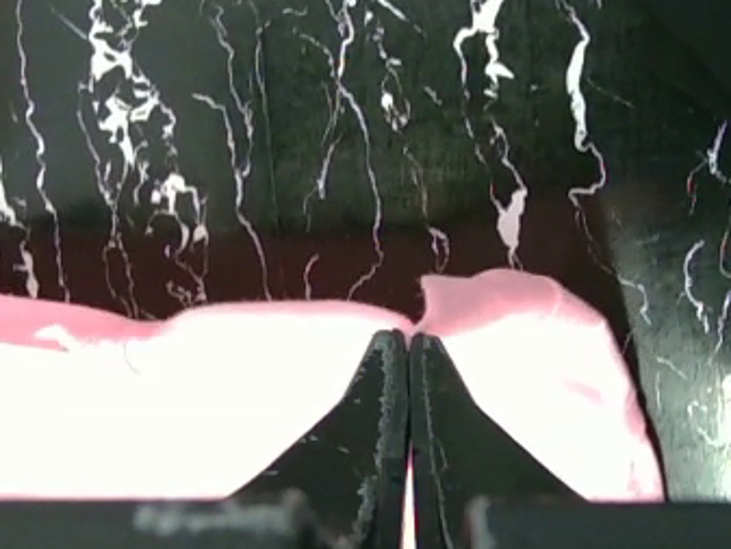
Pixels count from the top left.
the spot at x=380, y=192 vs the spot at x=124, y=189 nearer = spot at x=380, y=192
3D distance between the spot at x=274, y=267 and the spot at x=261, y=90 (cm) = 9.3
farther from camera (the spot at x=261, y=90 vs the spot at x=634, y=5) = spot at x=261, y=90
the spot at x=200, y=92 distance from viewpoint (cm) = 45.6
